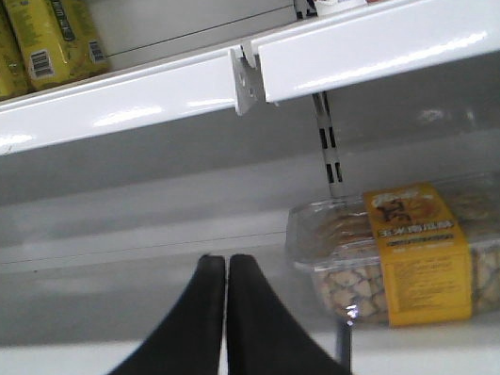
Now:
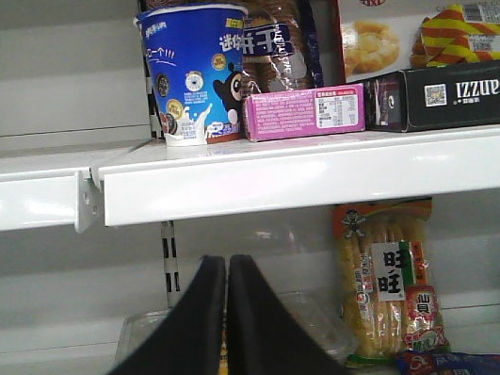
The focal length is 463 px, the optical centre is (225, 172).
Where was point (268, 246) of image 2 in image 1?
[441, 126]
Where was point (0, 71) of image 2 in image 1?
out of view
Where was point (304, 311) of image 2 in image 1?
[493, 192]
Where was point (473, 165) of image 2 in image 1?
out of view
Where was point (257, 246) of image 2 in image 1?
[428, 127]
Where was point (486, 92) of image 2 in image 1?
out of view
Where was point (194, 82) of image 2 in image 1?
out of view
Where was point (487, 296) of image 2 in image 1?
out of view
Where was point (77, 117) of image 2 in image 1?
[219, 11]
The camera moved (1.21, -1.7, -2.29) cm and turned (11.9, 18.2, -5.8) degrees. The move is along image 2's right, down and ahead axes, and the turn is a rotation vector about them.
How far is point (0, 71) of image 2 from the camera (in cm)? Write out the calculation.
Match in image 1: out of view, so can't triangulate
Depth by eye ~ 60.5 cm
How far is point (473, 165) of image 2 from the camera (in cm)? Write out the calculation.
Match in image 1: out of view, so can't triangulate
Depth by eye ~ 25.4 cm
